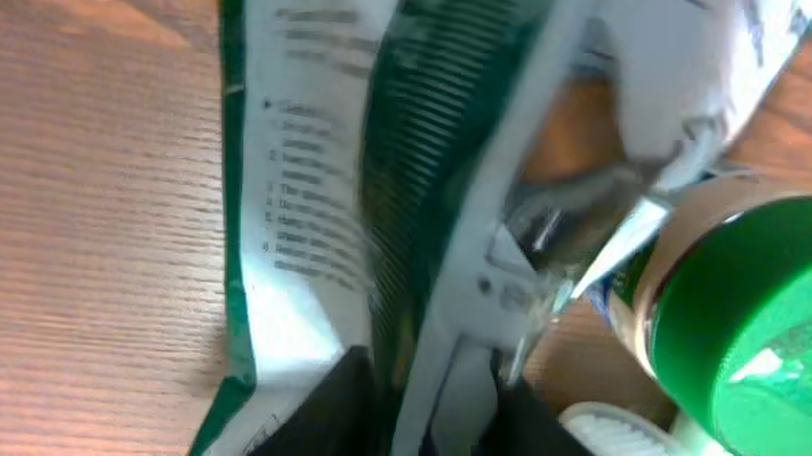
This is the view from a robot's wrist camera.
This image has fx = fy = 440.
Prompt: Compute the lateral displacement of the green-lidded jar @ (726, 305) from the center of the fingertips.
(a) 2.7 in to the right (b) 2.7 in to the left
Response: a

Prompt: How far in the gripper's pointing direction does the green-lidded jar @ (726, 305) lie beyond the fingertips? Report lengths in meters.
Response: 0.007 m

